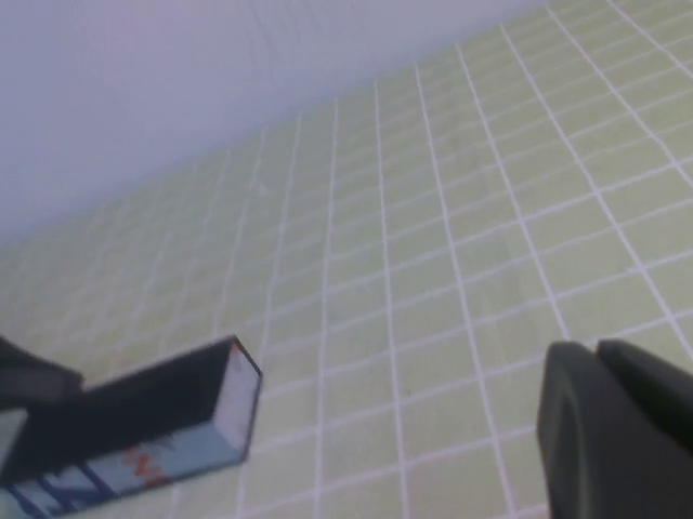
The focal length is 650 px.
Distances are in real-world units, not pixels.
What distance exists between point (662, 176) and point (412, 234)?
161 mm

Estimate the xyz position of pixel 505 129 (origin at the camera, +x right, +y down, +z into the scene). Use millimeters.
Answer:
(127, -114, 520)

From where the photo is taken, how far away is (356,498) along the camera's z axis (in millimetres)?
324

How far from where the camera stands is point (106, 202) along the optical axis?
32.89 inches

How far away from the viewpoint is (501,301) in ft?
1.236

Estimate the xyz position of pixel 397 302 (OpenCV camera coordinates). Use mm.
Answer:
(34, 18, 417)

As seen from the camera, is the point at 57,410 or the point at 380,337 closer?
the point at 380,337

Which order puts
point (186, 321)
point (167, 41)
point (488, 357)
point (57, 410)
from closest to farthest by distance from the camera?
1. point (488, 357)
2. point (57, 410)
3. point (186, 321)
4. point (167, 41)

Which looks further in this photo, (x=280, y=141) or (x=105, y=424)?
(x=280, y=141)

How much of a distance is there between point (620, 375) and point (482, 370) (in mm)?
249

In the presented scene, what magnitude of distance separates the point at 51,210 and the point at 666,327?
77.0 centimetres

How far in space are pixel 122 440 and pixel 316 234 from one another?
0.222m

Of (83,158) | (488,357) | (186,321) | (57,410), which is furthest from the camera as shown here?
(83,158)

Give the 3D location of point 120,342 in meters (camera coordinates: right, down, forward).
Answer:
(-0.183, 0.056, 0.540)

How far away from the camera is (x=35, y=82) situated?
747 millimetres

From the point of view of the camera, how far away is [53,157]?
0.810 metres

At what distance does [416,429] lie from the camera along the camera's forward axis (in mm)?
337

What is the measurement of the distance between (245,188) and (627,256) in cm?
40.9

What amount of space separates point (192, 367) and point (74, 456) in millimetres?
85

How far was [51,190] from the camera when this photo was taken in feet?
2.759

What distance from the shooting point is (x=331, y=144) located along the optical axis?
656 mm

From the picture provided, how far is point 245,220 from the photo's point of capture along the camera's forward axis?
0.611 m

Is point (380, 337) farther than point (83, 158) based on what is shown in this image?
No
